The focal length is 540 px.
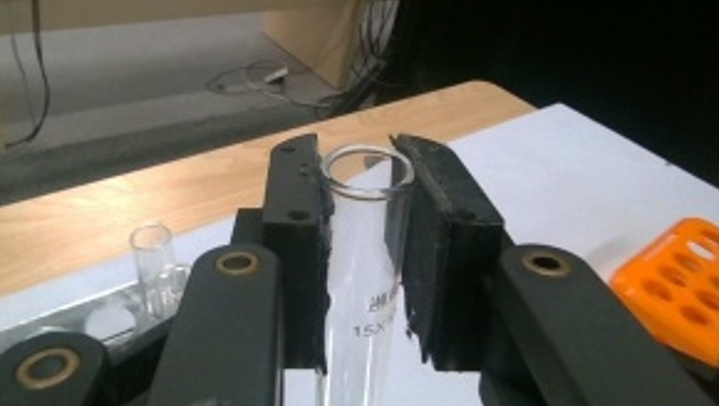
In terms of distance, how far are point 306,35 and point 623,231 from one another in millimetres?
1779

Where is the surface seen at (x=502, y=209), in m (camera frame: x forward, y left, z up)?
(0.447, -0.113, -0.004)

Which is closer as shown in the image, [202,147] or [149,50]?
[202,147]

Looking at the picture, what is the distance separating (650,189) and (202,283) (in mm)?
528

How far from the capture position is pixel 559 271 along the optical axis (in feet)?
0.248

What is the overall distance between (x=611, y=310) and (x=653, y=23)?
1.234 m

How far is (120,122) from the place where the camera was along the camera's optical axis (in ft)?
5.260

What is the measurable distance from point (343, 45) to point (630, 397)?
6.334 ft

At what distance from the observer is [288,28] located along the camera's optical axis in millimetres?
2131

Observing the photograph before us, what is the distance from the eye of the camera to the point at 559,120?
59.0cm

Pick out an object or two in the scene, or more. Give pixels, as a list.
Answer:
- clear glass test tube [360,285]

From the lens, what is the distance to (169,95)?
5.830 feet

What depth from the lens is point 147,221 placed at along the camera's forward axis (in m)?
0.380

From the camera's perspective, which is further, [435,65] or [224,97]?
[224,97]

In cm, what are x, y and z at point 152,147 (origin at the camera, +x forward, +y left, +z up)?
(153.4, 61.4, 16.5)

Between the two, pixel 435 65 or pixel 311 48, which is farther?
pixel 311 48

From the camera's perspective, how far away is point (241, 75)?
1975 millimetres

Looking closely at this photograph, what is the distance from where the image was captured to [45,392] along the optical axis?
53 mm
